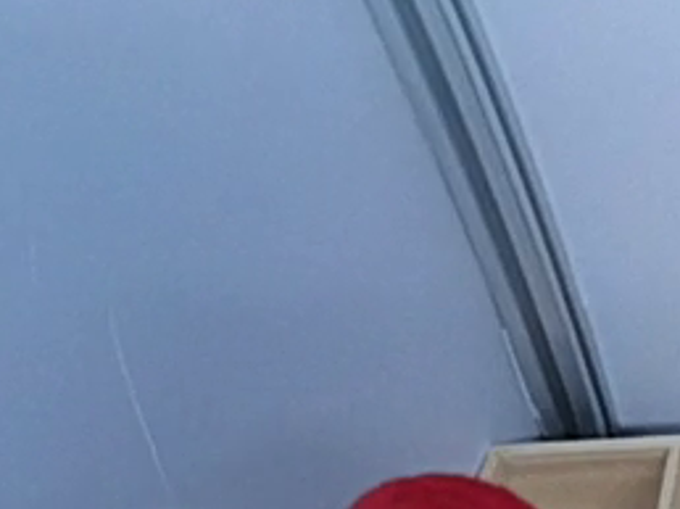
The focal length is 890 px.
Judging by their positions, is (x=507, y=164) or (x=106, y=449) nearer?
(x=106, y=449)

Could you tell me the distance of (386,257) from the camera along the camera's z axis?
0.334 meters

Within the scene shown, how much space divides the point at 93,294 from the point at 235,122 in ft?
0.260

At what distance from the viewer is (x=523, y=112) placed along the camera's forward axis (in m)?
0.378

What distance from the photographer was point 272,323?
27.3 cm

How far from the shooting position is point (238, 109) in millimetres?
271

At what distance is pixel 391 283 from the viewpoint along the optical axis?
0.337m

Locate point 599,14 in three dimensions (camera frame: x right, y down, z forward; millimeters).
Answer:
(102, -98, 336)

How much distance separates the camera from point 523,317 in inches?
16.24

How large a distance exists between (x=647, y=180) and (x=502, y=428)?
0.134 m

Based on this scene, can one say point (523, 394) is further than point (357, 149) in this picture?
Yes

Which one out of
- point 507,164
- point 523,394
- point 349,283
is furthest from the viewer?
point 523,394

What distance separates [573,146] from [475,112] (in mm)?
46

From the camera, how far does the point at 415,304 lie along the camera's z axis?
0.350 meters

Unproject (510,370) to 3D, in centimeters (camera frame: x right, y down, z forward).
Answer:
(8.2, 5.5, 41.9)

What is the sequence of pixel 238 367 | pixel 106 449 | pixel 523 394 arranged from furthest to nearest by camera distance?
pixel 523 394 > pixel 238 367 > pixel 106 449

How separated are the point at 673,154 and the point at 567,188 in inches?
2.07

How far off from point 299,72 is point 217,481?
0.141 m

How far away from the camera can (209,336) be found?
0.813 ft

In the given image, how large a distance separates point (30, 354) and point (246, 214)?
0.092m

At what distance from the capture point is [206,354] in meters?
0.247

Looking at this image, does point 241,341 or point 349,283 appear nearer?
point 241,341

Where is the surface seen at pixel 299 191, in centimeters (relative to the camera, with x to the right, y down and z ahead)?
(-1.3, -2.1, 29.3)
